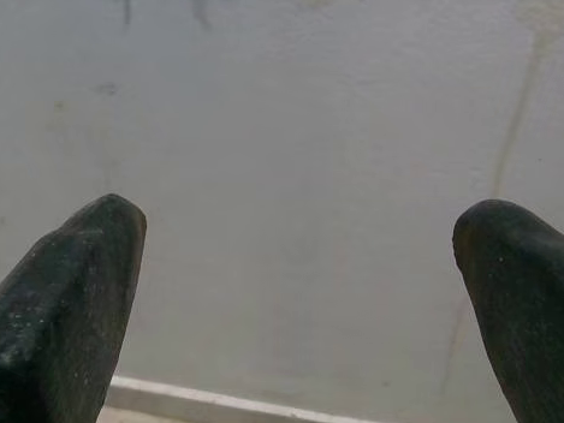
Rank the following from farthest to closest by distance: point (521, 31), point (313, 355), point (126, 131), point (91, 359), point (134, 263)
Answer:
point (313, 355)
point (126, 131)
point (521, 31)
point (134, 263)
point (91, 359)

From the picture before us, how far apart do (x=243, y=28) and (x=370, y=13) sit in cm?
13.5

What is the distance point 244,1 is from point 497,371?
49.0cm

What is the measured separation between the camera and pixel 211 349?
84.2 cm

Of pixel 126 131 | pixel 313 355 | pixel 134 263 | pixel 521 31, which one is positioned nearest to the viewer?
pixel 134 263

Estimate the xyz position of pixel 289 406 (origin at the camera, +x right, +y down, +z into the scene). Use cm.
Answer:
(1.2, 35.3, 90.5)

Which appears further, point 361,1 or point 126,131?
point 126,131

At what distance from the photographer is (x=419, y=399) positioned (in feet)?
2.742

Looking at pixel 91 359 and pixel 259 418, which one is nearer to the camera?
pixel 91 359

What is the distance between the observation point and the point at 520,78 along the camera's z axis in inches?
20.29

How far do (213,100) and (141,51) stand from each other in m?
0.100

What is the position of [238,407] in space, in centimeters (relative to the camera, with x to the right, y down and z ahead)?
(-8.1, 36.0, 91.3)

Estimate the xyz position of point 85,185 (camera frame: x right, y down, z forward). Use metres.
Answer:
(-0.278, -0.038, 0.675)

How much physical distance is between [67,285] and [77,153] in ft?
2.083

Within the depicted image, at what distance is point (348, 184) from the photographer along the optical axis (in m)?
0.615

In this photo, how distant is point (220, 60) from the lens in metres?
0.542

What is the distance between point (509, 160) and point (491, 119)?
58mm

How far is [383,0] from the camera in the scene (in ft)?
1.600

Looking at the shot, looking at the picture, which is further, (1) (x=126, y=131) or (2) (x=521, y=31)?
(1) (x=126, y=131)

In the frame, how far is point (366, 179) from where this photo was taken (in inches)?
23.92

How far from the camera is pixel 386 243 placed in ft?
2.164

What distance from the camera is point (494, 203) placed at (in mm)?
99

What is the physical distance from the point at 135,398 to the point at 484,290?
0.977 metres
